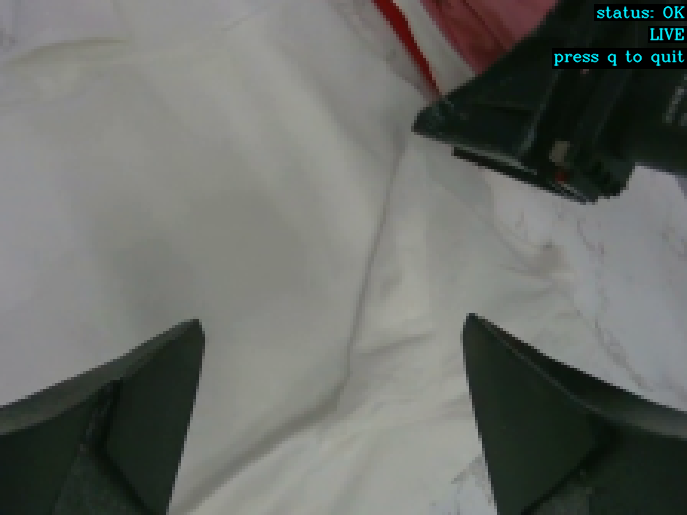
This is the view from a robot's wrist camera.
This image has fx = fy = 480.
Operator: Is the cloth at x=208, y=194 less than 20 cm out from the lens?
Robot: nope
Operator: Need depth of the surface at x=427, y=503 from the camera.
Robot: around 31.6 cm
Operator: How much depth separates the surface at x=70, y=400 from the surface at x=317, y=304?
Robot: around 22.8 cm
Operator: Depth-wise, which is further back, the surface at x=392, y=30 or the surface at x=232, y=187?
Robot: the surface at x=392, y=30
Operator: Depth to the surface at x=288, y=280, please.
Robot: around 30.6 cm
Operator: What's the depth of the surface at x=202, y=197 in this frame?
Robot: around 29.4 cm
